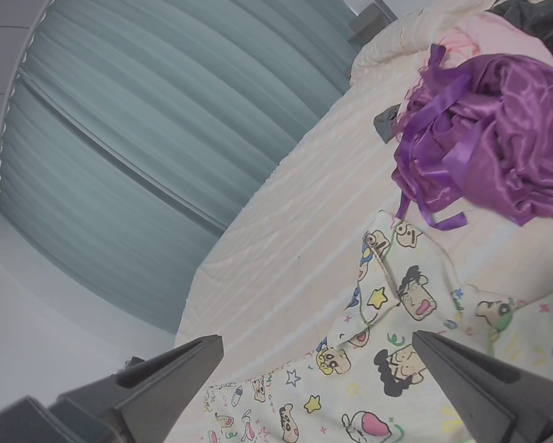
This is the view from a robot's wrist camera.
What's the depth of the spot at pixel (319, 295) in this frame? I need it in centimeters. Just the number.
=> 28.7
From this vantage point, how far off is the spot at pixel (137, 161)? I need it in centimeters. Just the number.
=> 132.1
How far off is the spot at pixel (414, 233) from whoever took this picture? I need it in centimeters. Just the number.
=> 19.2
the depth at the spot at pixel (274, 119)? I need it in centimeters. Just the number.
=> 124.9
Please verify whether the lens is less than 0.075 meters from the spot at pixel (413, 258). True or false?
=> False
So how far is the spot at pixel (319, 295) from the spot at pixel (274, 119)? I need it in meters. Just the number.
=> 1.219
